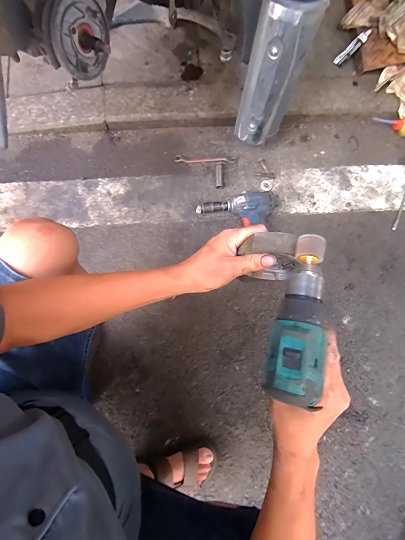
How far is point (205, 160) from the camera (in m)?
0.810
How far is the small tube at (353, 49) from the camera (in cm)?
83.2
